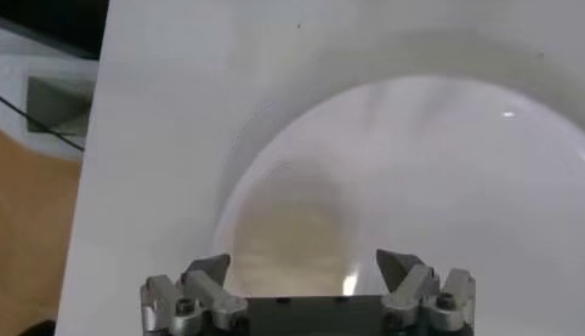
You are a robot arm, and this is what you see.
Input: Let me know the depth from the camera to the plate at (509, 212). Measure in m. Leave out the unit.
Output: 0.289
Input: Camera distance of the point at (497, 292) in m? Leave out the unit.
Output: 0.287
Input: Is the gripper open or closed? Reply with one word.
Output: Open
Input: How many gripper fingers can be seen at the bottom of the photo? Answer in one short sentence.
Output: There are two gripper fingers in view.
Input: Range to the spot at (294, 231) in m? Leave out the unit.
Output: 0.292
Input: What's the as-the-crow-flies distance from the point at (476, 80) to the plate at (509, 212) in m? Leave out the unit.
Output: 0.099
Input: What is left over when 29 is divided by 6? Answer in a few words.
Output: a remainder of 5
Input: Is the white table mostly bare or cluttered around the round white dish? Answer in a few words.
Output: mostly bare
